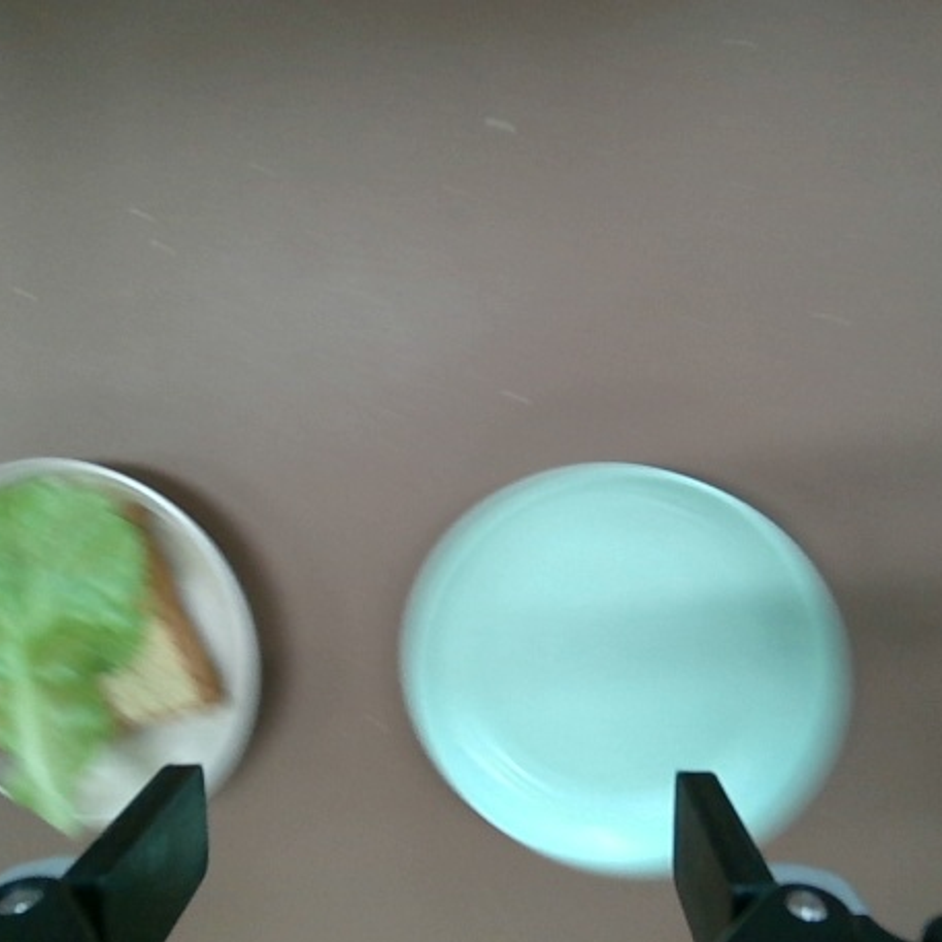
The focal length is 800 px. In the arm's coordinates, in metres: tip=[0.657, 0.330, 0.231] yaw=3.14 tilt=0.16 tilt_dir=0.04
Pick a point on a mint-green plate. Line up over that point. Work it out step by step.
Mint-green plate: at (631, 660)
Spot straight below the gripper: (550, 563)
Offset right in the picture: about 0.039 m
Offset up in the picture: about -0.049 m
Picture right, in the arm's axes = (cos(yaw), sin(yaw)) = (cos(3.14), sin(3.14)) = (-1.000, 0.002)
Picture up, in the arm's axes = (-sin(yaw), cos(yaw)) = (-0.002, -1.000)
Move = offset right * picture right + offset up * picture up = 0.039 * (-1.000, 0.002) + (-0.049) * (-0.002, -1.000) = (-0.039, 0.049) m
Target = tip + move = (0.657, 0.330) + (-0.039, 0.049) = (0.618, 0.379) m
Distance to move = sqrt((-0.039)^2 + 0.049^2) = 0.063 m
Lined up to begin with (within 0.02 m)? 0.063 >= 0.02, so no
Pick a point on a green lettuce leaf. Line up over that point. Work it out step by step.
Green lettuce leaf: at (31, 598)
Spot straight below the gripper: (550, 563)
Offset right in the picture: about -0.257 m
Offset up in the picture: about -0.015 m
Picture right, in the arm's axes = (cos(yaw), sin(yaw)) = (cos(3.14), sin(3.14)) = (-1.000, 0.002)
Picture up, in the arm's axes = (-sin(yaw), cos(yaw)) = (-0.002, -1.000)
Move = offset right * picture right + offset up * picture up = -0.257 * (-1.000, 0.002) + (-0.015) * (-0.002, -1.000) = (0.257, 0.014) m
Target = tip + move = (0.657, 0.330) + (0.257, 0.014) = (0.914, 0.344) m
Distance to move = sqrt(0.257^2 + 0.014^2) = 0.257 m
Lined up to begin with (within 0.02 m)? 0.257 >= 0.02, so no
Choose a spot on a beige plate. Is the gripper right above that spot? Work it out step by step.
Beige plate: at (217, 619)
Spot straight below the gripper: (550, 563)
Offset right in the picture: about -0.174 m
Offset up in the picture: about -0.031 m
Picture right, in the arm's axes = (cos(yaw), sin(yaw)) = (cos(3.14), sin(3.14)) = (-1.000, 0.002)
Picture up, in the arm's axes = (-sin(yaw), cos(yaw)) = (-0.002, -1.000)
Move = offset right * picture right + offset up * picture up = -0.174 * (-1.000, 0.002) + (-0.031) * (-0.002, -1.000) = (0.174, 0.031) m
Target = tip + move = (0.657, 0.330) + (0.174, 0.031) = (0.831, 0.361) m
Distance to move = sqrt(0.174^2 + 0.031^2) = 0.177 m
Lined up (within 0.02 m)? 0.177 >= 0.02, so no
